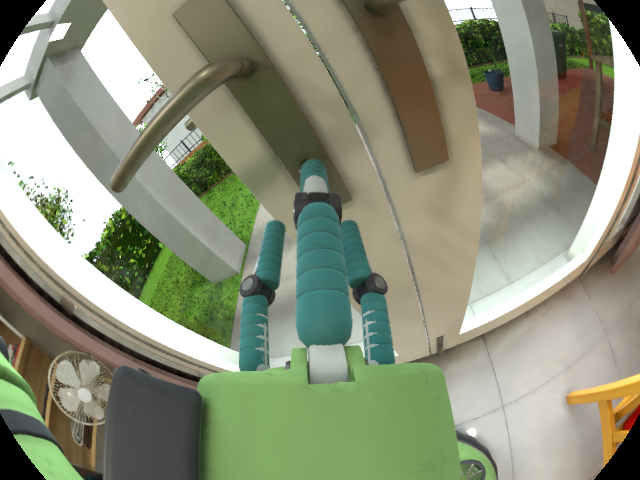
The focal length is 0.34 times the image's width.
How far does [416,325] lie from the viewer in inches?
18.50

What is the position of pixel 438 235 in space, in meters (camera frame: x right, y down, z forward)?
(0.152, -0.006, 0.253)

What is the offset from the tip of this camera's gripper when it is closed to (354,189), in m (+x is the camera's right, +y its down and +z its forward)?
(0.037, -0.037, 0.072)

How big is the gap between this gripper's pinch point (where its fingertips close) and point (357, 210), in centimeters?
10.2

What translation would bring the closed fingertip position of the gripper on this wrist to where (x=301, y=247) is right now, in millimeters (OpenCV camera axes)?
(-1, 13, -70)

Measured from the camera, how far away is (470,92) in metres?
0.13

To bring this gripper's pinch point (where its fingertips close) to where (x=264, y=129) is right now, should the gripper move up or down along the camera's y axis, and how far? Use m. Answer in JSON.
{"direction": "up", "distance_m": 0.075}

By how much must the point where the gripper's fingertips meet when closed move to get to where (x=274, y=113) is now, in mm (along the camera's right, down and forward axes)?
(-30, -84, 13)

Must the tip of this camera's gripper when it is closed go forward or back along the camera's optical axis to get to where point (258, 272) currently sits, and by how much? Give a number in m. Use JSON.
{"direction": "back", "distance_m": 0.018}

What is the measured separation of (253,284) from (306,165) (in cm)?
6.7

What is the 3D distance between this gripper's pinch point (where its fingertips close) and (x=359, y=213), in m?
0.10

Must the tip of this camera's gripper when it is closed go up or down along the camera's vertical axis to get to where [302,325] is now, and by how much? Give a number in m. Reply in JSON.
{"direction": "down", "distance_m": 0.030}

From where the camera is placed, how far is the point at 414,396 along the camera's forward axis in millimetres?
34

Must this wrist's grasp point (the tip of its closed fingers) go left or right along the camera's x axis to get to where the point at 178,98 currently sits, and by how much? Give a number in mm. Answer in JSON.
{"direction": "left", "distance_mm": 72}

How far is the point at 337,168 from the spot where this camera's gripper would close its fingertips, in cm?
7.9

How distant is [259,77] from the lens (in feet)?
0.40

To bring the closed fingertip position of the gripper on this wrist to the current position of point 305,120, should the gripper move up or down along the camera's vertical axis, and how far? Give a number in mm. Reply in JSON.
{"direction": "up", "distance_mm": 79}

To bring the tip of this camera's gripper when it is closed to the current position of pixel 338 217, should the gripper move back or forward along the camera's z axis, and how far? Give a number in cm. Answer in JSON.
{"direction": "back", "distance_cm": 5.9}

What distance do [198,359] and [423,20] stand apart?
1026mm

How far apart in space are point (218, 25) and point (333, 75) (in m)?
0.10
